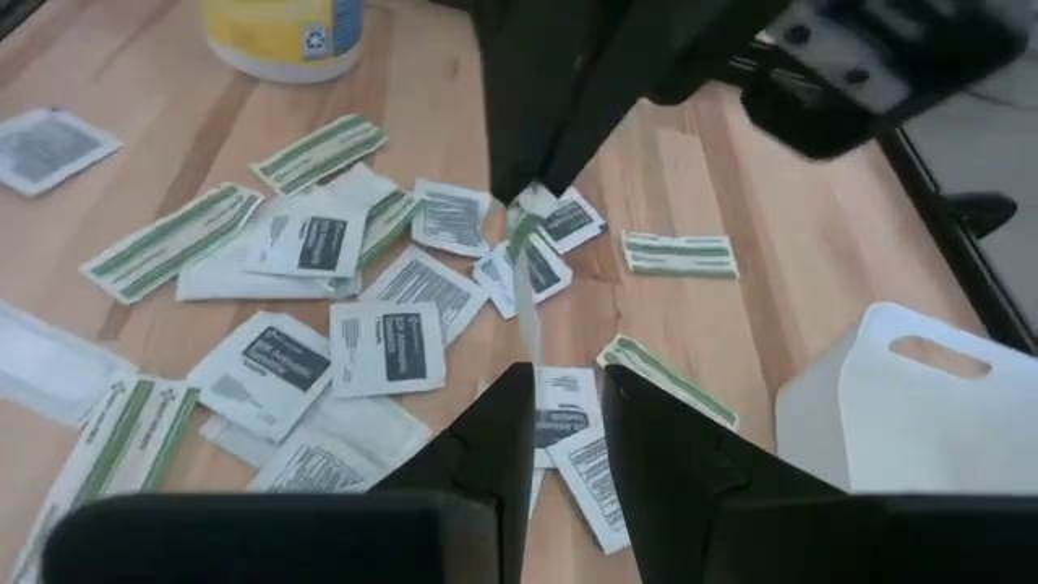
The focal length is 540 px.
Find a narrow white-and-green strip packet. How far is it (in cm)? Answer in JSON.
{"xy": [138, 265], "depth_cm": 25.6}
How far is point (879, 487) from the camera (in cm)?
29.7
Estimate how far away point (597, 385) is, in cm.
28.9
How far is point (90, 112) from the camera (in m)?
0.298
